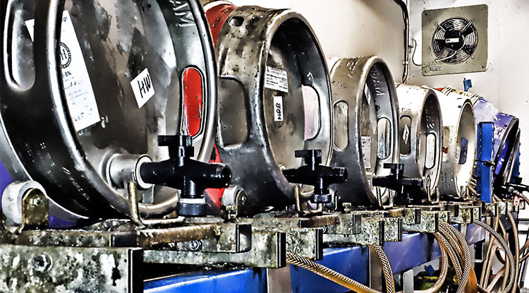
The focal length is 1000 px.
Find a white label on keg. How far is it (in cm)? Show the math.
Position in the image: (75, 76)
Endpoints: (63, 11), (89, 126)
Size in pixels = sqrt((89 - 63)**2 + (126 - 11)**2) = 118 px
Physical size ~ 18.0 cm
Distance from the camera = focal length * physical size / size in pixels = 1000 * 18.0 / 118 = 152.5 cm
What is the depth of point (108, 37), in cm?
160.7
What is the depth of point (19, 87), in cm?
145.7
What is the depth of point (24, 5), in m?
1.48
